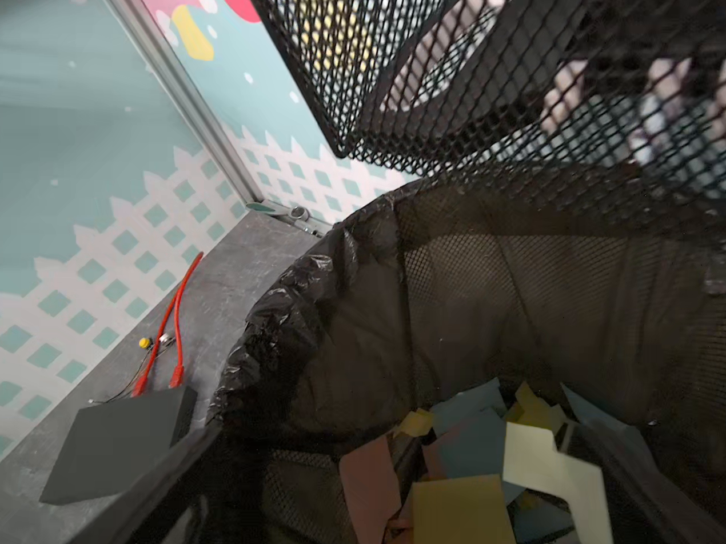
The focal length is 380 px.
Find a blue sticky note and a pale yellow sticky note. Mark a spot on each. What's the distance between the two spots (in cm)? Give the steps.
Blue sticky note: pixel (468, 402), depth: about 37.7 cm
Pale yellow sticky note: pixel (464, 540), depth: about 29.6 cm
Difference across the image: about 7.0 cm
Depth difference = 37.7 - 29.6 = 8.1 cm
Total distance = sqrt(difference across the image^2 + depth difference^2) = sqrt(7.0^2 + 8.1^2) = 10.7 cm
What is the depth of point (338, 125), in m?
0.172
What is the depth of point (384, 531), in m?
0.291
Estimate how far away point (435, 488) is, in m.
0.335
